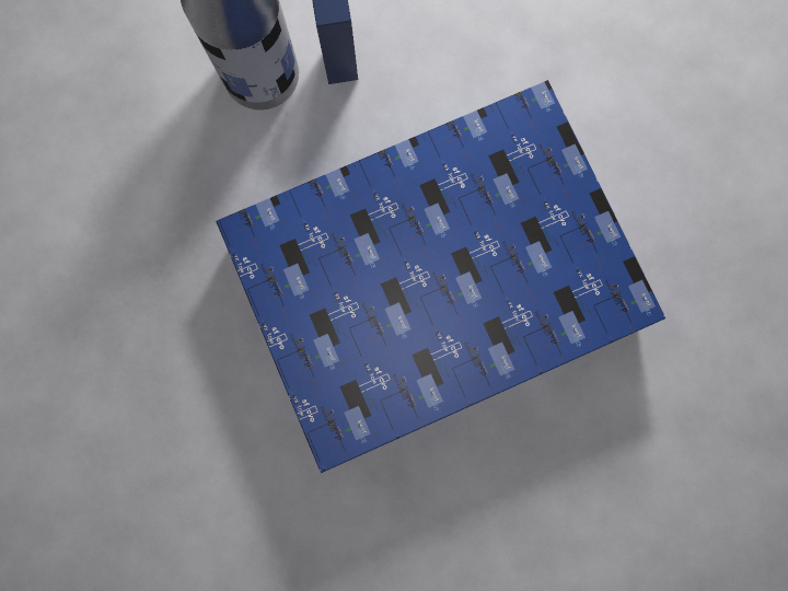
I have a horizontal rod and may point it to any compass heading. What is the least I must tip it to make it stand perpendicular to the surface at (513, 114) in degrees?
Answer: 90
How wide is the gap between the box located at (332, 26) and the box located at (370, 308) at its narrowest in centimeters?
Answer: 8.0
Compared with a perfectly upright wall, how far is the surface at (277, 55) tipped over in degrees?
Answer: 0
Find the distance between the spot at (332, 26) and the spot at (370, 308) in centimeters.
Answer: 19.2
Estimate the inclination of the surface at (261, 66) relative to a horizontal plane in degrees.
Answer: 90
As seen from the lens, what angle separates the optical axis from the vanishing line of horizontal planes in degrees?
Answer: 82
